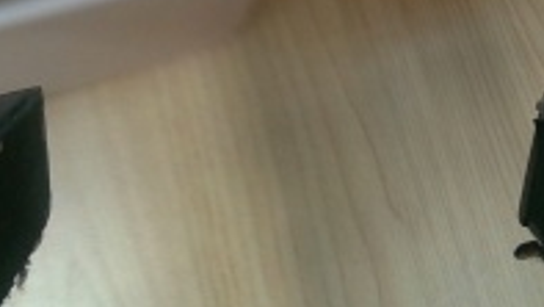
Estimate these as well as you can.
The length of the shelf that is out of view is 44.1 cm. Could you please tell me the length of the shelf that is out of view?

The shelf that is out of view is 44.1 cm long.

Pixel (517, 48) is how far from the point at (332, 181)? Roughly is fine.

10 centimetres

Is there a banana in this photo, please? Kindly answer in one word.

No

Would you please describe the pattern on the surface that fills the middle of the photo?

It has a light wood-grain pattern with fine streaks running along it.

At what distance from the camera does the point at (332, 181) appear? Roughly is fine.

25 centimetres

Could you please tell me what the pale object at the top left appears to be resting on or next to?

The pale object appears to be on or next to a surface with a wood-like look.

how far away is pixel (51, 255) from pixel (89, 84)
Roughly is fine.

7 centimetres

